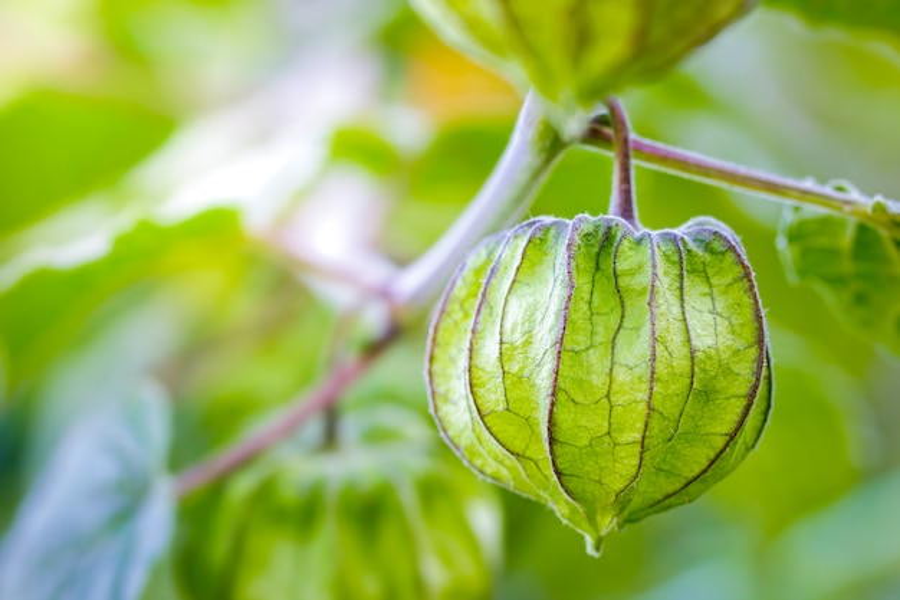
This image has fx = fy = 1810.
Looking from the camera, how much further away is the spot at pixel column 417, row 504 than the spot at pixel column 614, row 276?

0.057 metres

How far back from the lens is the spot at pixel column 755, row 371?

0.169 metres

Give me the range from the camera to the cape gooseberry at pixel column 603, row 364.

0.167 metres

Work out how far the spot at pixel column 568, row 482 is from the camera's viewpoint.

0.169 metres

